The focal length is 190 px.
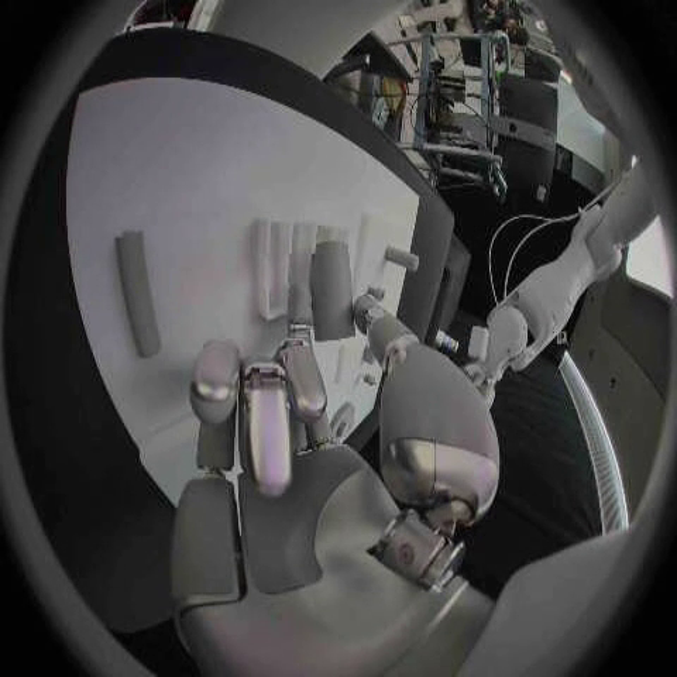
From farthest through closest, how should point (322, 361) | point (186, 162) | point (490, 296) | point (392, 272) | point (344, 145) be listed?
point (490, 296) > point (392, 272) > point (322, 361) > point (344, 145) > point (186, 162)

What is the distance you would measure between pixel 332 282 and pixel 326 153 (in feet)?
0.282

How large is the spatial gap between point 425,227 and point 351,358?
261 mm

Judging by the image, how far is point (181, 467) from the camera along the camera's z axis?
0.110 meters

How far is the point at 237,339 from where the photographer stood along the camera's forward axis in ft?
0.409

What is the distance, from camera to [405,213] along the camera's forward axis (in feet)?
0.794

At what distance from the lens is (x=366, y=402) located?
0.380 metres

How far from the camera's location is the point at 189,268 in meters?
0.086

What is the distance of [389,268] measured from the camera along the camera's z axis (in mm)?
252

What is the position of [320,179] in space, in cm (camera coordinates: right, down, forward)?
(-1.0, -9.8, 12.7)

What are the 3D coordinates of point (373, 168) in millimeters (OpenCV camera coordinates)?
(41, -140, 163)

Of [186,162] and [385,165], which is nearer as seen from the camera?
[186,162]

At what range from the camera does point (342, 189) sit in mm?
145

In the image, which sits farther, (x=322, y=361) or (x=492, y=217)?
(x=492, y=217)

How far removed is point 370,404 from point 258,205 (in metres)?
0.374

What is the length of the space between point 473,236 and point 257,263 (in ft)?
10.864

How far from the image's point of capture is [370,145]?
15.1cm

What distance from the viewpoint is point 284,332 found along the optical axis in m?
0.155

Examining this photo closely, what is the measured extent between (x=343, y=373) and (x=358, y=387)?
77 millimetres

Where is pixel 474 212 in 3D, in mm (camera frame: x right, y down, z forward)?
(2119, -1507, 2132)

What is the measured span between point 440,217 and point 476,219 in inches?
111.76

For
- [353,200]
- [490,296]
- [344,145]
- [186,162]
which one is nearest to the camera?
[186,162]
